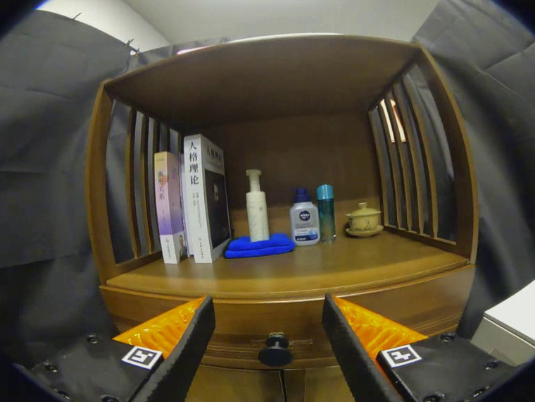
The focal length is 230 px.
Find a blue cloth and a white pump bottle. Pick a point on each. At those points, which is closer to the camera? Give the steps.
Blue cloth: at (243, 247), depth ≈ 42.0 cm
White pump bottle: at (255, 199), depth ≈ 48.2 cm
Compare the depths: 42.0 < 48.2
Answer: blue cloth
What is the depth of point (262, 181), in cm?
58.3
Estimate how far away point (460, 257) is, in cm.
23.7
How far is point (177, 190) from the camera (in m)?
0.415
